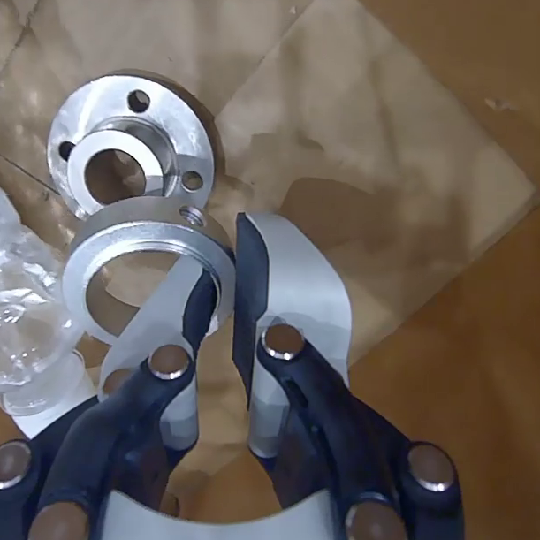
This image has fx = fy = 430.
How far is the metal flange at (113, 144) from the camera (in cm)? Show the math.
Real span: about 5.4 cm
Opposite edges: (48, 150), (207, 136)
Span in the image = sqrt((207 - 48)^2 + (150 - 136)^2) = 160 px
Distance = focal length * real span / span in the image = 430 * 5.4 / 160 = 14.5 cm
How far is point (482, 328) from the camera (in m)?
0.156
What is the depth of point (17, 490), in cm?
6.4
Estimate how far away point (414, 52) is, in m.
0.131
